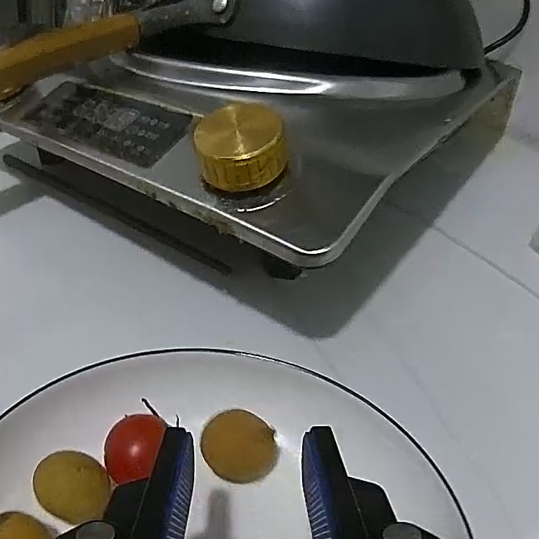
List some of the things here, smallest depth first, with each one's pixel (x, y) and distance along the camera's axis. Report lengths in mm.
brown round fruit: [72, 486], 146 mm
red tomato: [131, 447], 157 mm
brown round fruit: [238, 445], 163 mm

